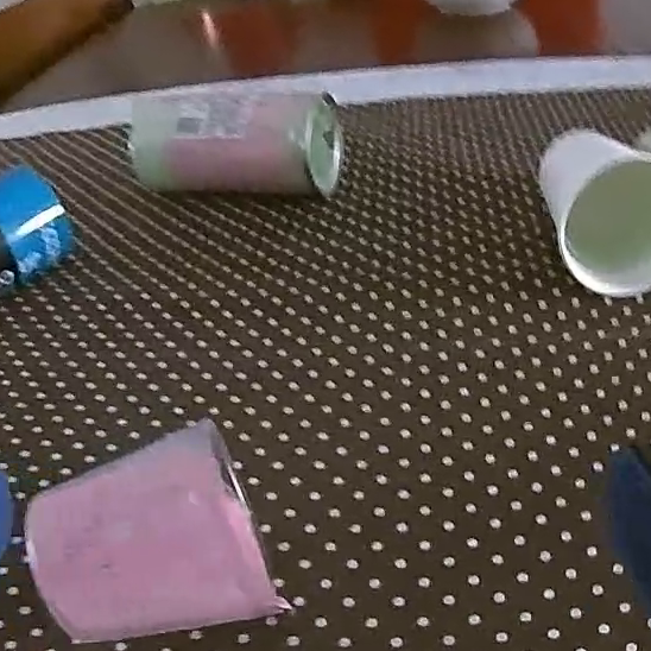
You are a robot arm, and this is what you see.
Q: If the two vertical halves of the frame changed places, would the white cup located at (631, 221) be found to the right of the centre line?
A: no
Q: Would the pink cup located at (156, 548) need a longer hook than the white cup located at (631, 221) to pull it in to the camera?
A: no
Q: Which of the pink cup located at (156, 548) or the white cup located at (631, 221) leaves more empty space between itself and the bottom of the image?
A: the white cup
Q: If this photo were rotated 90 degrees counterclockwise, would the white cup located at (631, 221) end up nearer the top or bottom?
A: top
